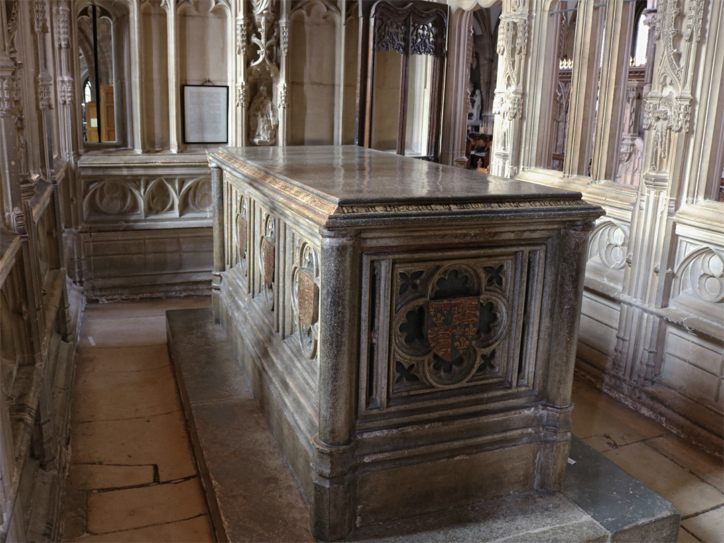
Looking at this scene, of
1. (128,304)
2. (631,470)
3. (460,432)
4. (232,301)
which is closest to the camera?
(460,432)

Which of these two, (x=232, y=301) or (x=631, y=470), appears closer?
(x=631, y=470)

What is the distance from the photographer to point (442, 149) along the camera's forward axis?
7086 mm

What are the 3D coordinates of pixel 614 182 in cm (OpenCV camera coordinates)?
(179, -63, 479)

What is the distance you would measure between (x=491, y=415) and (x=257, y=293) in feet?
5.34

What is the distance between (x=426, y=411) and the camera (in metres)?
2.55

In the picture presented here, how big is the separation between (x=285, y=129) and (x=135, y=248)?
181cm

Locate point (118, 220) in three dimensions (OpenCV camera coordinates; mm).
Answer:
(-2272, -473, 6293)

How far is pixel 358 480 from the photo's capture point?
2.46m

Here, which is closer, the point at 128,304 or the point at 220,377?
the point at 220,377

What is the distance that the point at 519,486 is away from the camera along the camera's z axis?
2730 millimetres

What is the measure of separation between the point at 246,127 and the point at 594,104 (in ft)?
10.4

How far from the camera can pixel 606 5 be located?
190 inches

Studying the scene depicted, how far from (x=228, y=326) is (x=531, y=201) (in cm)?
252

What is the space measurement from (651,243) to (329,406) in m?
2.82

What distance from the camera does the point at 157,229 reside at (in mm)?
6344

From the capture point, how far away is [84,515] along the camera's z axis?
296cm

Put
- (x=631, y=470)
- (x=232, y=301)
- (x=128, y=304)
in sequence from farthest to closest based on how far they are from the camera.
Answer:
(x=128, y=304) > (x=232, y=301) > (x=631, y=470)

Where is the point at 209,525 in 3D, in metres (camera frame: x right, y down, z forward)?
(-0.66, 1.10, 2.92)

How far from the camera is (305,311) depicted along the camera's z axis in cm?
271

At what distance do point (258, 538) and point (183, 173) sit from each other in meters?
4.56

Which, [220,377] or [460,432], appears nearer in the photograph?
[460,432]

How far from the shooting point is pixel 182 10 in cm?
612
